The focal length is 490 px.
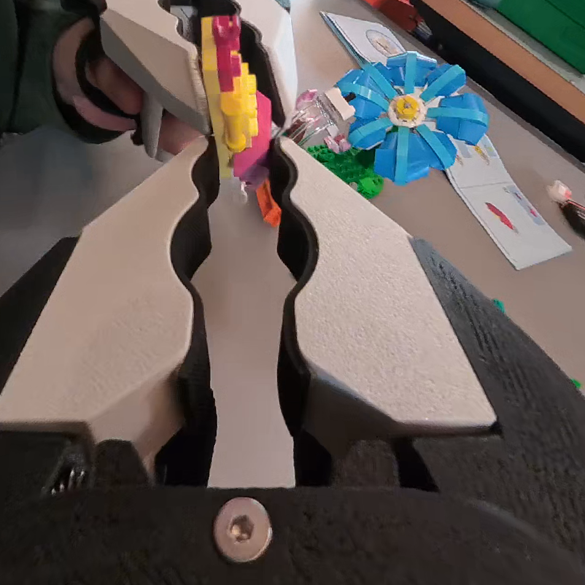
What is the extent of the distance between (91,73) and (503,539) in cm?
20.9

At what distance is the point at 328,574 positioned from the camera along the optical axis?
0.179ft

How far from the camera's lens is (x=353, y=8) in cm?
65.0

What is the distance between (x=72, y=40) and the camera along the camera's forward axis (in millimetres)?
216

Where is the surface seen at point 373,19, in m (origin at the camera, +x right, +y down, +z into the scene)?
(0.117, -0.404, 0.668)

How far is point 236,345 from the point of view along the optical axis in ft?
0.956

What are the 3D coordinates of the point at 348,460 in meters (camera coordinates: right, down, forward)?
(0.006, 0.019, 0.066)

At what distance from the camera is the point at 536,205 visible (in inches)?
23.56

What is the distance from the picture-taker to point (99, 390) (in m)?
0.070

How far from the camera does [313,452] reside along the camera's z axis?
28.0 cm

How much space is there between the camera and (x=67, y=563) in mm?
53

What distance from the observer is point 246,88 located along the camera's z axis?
0.111 meters

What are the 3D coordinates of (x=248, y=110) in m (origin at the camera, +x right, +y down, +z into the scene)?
(-0.011, -0.045, 0.113)
